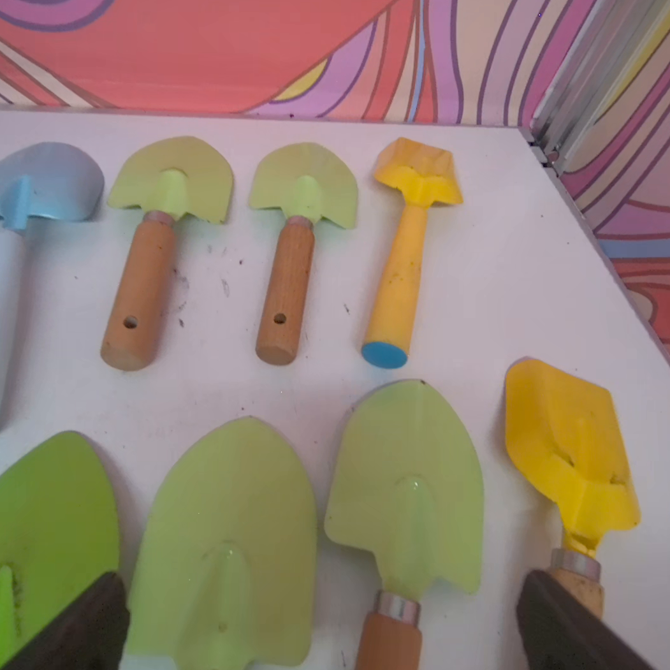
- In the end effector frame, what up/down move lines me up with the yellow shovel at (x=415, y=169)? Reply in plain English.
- Looking through the wrist camera, the vertical separation between the gripper's forward line and the yellow shovel at (x=415, y=169) is 2.5 in up.
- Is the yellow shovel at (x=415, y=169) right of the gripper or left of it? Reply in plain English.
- For alignment with the yellow shovel at (x=415, y=169), the direction of travel is right.
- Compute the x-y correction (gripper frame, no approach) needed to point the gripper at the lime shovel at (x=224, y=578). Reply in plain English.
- To center the lime shovel at (x=224, y=578) on the tool axis, the gripper moves 1.5 in left and 2.5 in down.
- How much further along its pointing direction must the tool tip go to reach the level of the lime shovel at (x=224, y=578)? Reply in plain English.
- Only counting the approach direction, the lime shovel at (x=224, y=578) is forward of the fingertip plane by 2.1 in.
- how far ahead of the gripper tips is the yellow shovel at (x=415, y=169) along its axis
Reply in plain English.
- The fingertips would draw even with the yellow shovel at (x=415, y=169) after a forward move of 9.9 in.
